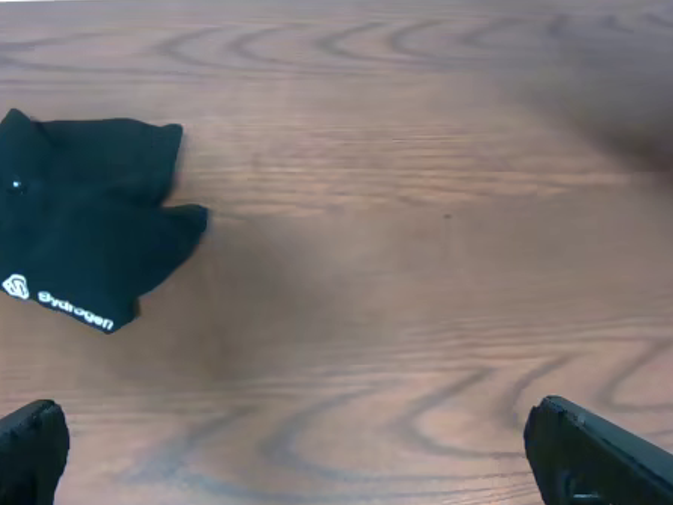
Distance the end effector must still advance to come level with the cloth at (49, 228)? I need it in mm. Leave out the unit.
304
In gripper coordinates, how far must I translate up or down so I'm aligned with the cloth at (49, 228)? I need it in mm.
down 91
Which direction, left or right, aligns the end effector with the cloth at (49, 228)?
left
